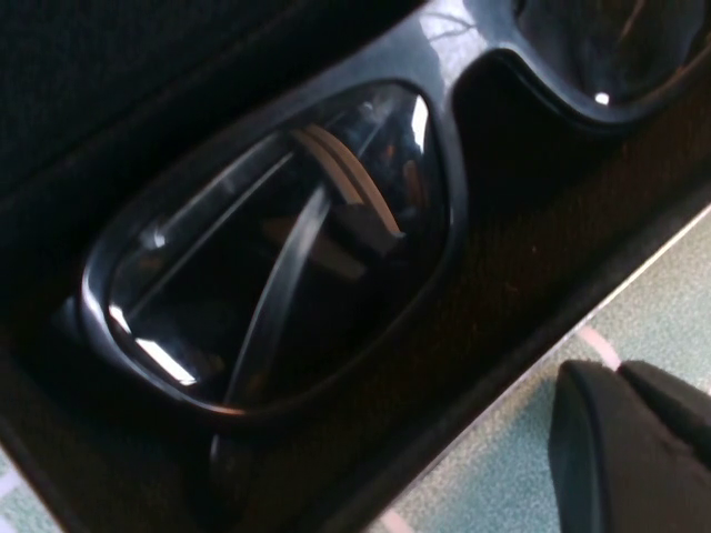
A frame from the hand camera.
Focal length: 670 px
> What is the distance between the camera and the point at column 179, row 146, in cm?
roughly 8.7 centimeters
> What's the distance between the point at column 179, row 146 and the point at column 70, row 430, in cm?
roughly 3.7 centimeters
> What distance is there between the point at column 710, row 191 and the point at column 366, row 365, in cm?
roughly 5.5 centimeters
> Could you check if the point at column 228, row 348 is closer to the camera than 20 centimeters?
yes
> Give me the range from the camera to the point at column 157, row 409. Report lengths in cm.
roughly 8.4 centimeters
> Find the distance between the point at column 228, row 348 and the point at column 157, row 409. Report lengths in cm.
roughly 1.1 centimeters
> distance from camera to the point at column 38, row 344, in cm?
roughly 8.2 centimeters
